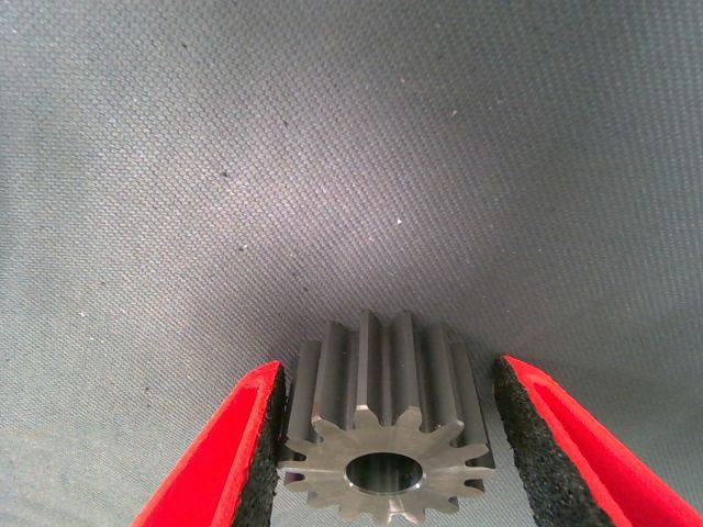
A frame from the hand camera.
[request] How far off is the dark gear at pixel (388, 435) from whoever took this picture?
A: 110 mm B: 72 mm
[reply] B
[request] What depth does the camera see pixel (653, 85) at?
A: 129 mm B: 60 mm
[reply] B
[request] How far away does pixel (517, 146) sit from the point where this was shot?
A: 131 mm B: 17 mm C: 66 mm D: 33 mm
[reply] C
[request] What's the range from the camera to pixel (276, 390)?
A: 43 mm B: 85 mm C: 60 mm D: 119 mm
[reply] B
[request] State how much farther from the camera pixel (621, 350) is than pixel (626, 96).
A: 18 mm B: 29 mm
[reply] B
